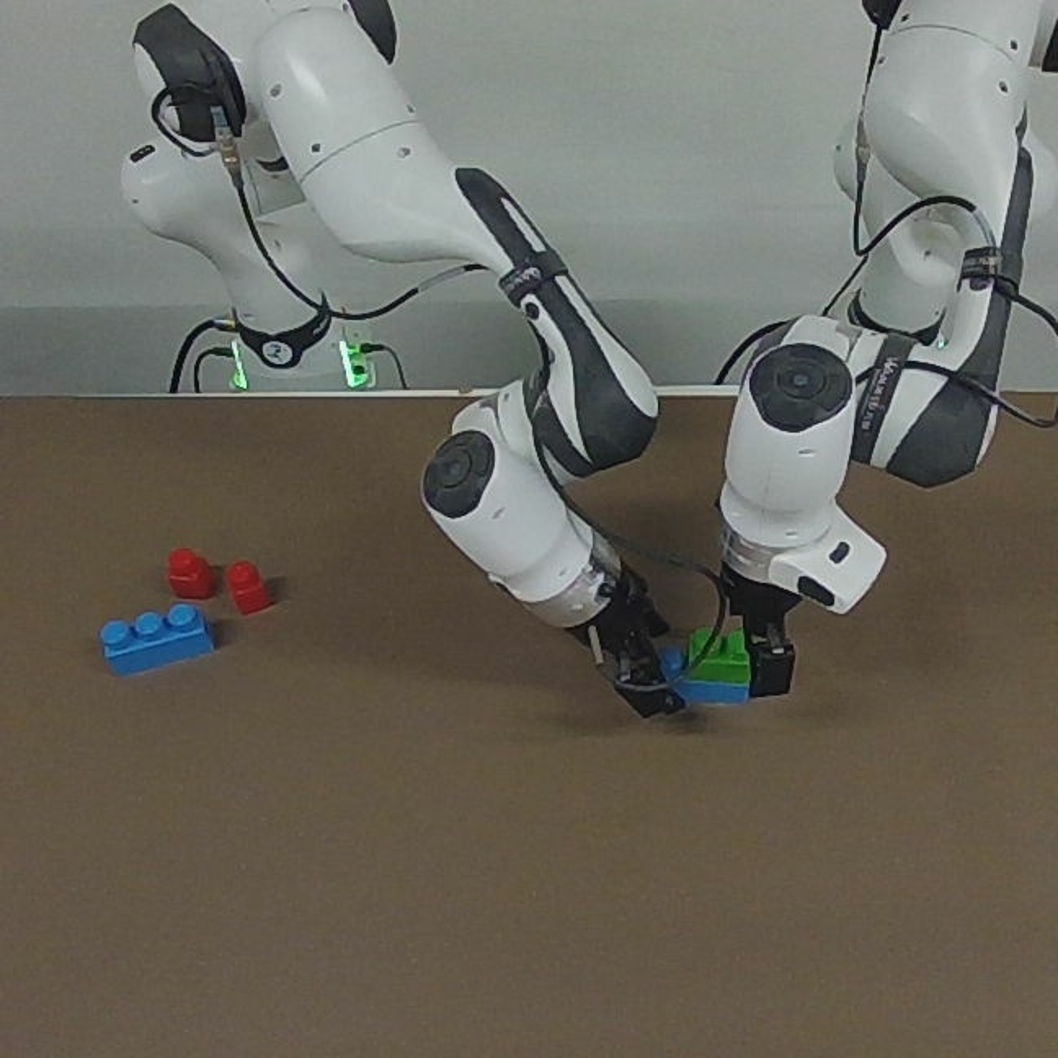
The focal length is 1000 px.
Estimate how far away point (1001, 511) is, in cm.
114.0
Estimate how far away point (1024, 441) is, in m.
1.208
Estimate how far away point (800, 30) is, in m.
1.509
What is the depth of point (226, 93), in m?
0.780
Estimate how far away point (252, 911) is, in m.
0.869
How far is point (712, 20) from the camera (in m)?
1.494
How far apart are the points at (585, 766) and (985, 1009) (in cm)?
40.0
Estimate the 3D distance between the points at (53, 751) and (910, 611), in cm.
86.5
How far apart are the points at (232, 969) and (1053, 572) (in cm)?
90.9
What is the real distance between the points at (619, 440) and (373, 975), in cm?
49.1
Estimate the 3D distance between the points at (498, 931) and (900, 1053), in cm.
34.4
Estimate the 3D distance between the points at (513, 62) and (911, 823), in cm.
126.4
